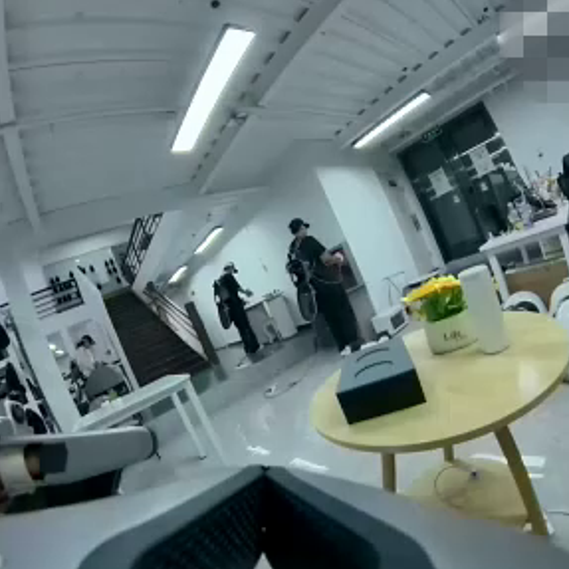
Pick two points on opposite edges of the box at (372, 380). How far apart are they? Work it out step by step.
Physical size ≈ 14.4 cm
Endpoints: (337, 393), (414, 367)
Size in pixels = √((414 - 337)² + (393 - 367)²) = 81 px
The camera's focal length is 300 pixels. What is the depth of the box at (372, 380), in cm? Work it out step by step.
Depth = focal length × physical size / size in pixels = 300 × 14.4 / 81 = 53.3 cm
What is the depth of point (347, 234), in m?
3.779
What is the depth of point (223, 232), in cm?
499.4
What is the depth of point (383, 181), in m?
4.500
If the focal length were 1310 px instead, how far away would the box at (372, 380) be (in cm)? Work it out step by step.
Depth = focal length × physical size / size in pixels = 1310 × 14.4 / 81 = 232.9 cm
